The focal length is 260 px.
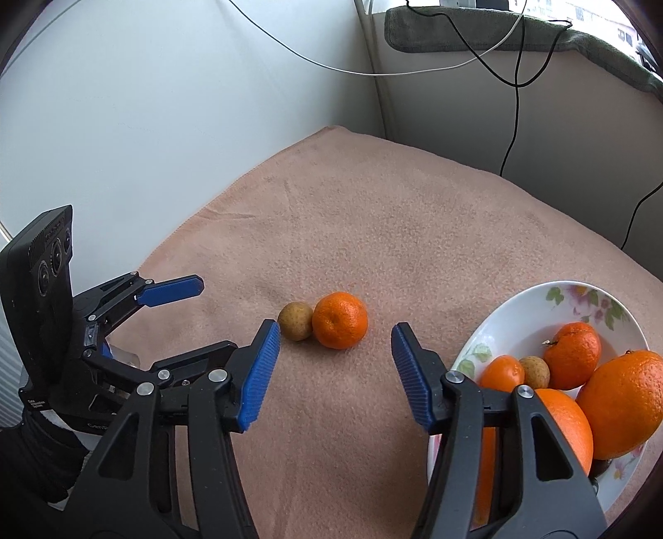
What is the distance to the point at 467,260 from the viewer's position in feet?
0.59

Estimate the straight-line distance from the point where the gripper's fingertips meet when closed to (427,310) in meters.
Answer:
0.07

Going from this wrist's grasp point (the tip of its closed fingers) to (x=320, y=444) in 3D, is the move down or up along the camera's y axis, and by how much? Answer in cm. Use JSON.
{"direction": "down", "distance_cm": 7.6}

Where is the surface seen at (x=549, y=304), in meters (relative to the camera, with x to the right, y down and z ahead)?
(0.136, 0.027, 0.115)

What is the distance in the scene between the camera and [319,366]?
0.16 meters

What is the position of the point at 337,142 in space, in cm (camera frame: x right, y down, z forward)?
(0.6, -17.4, 34.2)

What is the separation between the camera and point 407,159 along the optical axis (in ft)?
0.91

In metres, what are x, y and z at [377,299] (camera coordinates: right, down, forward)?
(0.032, 0.028, 0.184)

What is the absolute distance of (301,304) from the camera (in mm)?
175

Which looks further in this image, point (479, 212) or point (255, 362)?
point (479, 212)

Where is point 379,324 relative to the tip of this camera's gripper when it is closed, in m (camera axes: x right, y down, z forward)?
(0.031, 0.007, 0.042)

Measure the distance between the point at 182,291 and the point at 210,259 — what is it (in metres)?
0.08

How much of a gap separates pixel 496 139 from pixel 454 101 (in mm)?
88

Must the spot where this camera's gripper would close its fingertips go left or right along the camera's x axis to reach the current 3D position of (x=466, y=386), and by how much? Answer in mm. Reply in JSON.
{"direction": "right", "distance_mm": 42}

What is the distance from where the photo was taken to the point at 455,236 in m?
0.20

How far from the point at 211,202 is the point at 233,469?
338 millimetres

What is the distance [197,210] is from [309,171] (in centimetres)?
16.4

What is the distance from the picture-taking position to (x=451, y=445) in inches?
1.82

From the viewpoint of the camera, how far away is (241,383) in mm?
71

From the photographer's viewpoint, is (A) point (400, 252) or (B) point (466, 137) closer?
(A) point (400, 252)

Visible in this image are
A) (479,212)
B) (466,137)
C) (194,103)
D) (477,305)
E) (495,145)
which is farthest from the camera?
(466,137)

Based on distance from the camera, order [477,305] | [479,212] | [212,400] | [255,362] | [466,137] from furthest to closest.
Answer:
[466,137]
[479,212]
[477,305]
[255,362]
[212,400]

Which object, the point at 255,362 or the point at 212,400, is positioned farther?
the point at 255,362

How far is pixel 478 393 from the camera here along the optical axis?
0.06 metres

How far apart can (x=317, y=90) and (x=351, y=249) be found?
290mm

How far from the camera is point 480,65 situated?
0.23 meters

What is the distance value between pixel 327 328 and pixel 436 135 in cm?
39.9
